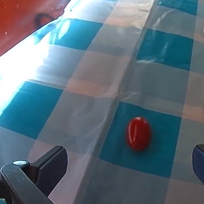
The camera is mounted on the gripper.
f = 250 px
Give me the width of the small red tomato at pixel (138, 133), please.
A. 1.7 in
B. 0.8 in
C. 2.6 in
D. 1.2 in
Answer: B
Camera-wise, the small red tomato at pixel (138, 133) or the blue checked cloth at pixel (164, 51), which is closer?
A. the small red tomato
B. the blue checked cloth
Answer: A
